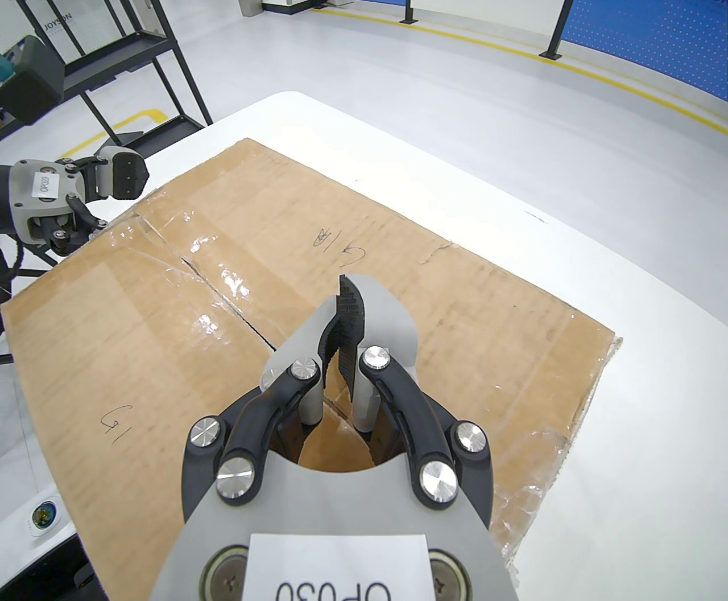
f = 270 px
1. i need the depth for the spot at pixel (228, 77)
213.0 cm
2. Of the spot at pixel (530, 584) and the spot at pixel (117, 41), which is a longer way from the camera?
the spot at pixel (117, 41)
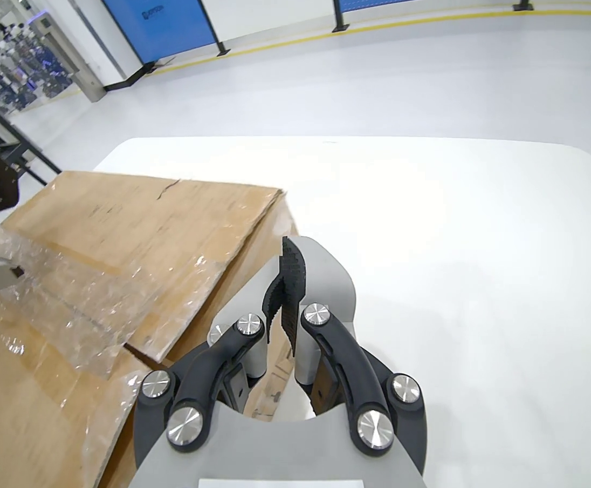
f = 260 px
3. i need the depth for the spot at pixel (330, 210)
36.5 cm
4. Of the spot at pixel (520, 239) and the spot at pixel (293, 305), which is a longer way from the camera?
the spot at pixel (520, 239)
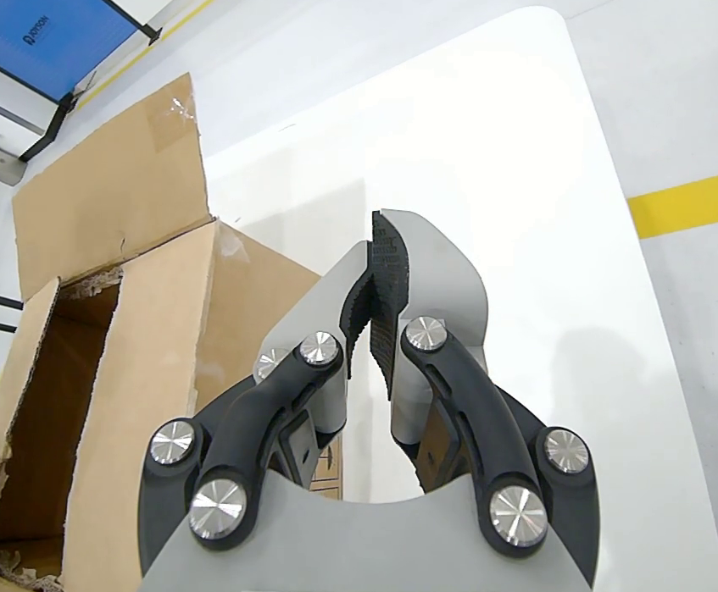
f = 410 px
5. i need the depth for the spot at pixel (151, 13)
272.3 cm
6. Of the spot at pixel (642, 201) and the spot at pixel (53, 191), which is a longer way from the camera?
the spot at pixel (642, 201)
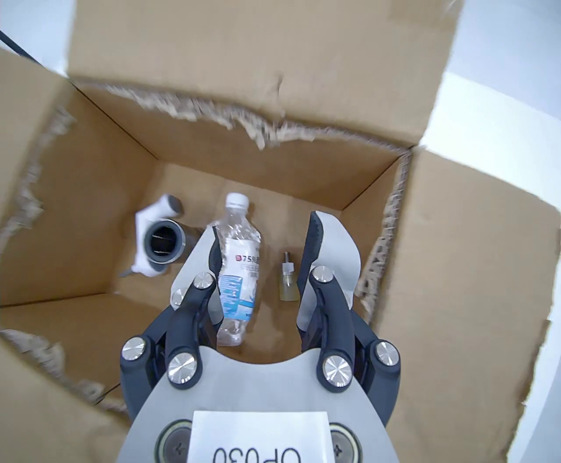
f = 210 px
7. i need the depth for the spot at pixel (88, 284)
27.1 cm
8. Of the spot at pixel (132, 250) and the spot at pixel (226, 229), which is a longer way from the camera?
the spot at pixel (132, 250)
